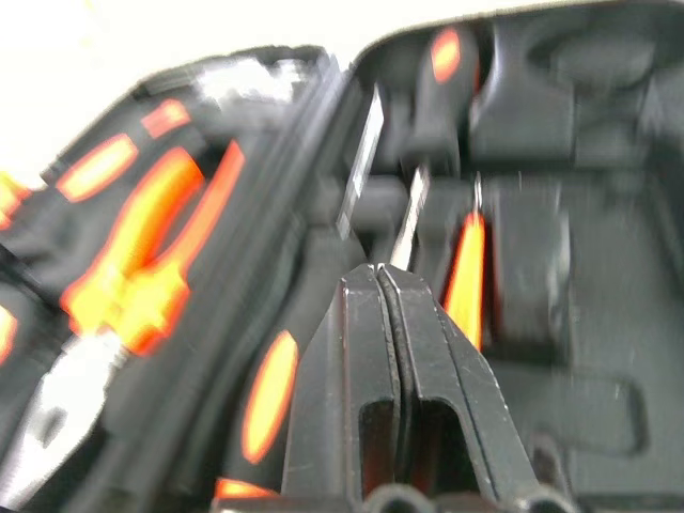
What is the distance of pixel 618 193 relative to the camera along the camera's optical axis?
0.133 meters

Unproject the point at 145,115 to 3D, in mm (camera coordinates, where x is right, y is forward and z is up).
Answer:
(-103, 220, 75)

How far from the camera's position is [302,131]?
167mm

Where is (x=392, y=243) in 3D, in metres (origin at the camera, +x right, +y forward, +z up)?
(0.015, 0.129, 0.005)

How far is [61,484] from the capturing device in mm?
107

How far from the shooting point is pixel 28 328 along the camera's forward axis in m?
0.143

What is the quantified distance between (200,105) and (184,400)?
15.6 cm

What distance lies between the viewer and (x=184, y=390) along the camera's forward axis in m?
0.107

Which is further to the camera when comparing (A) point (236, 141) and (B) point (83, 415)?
(A) point (236, 141)

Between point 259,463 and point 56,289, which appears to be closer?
point 259,463

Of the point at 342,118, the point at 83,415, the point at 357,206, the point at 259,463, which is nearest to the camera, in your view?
the point at 259,463

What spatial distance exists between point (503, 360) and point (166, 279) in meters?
0.103

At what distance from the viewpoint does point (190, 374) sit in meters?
0.110

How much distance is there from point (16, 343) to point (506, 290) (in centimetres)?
15.2

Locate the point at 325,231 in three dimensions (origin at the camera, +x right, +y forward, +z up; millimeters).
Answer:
(-5, 138, 9)

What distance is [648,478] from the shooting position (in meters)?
0.086

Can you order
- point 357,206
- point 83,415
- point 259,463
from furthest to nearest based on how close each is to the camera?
point 357,206 > point 83,415 > point 259,463

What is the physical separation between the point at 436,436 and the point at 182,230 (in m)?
0.129

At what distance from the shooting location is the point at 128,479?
9.6 cm

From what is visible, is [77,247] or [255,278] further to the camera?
[77,247]

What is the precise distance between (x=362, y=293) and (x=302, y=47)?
17.8cm

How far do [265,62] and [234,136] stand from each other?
0.204 feet

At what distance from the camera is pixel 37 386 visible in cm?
12.5
